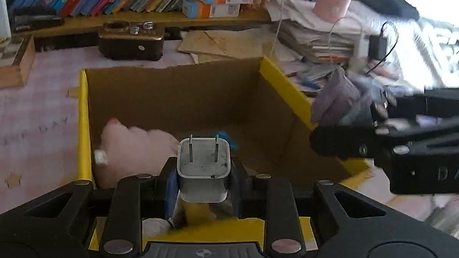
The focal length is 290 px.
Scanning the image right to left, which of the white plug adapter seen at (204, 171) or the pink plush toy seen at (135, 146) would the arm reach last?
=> the pink plush toy
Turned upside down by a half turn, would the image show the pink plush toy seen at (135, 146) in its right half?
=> yes
